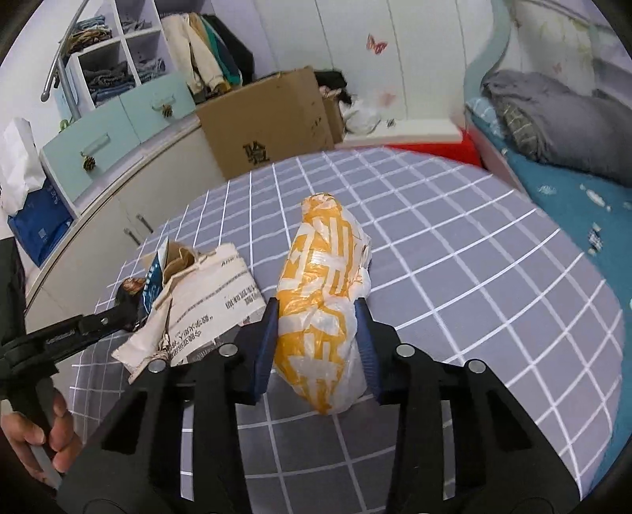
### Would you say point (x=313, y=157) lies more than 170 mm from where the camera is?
yes

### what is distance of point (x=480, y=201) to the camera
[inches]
Close to 7.5 in.

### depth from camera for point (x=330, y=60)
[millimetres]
It's 1128 mm away.

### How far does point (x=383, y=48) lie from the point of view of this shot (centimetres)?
Estimated at 100.2 cm.

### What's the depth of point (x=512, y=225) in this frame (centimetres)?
Point (x=512, y=225) sits about 15.8 cm away.

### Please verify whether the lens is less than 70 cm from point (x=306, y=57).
no

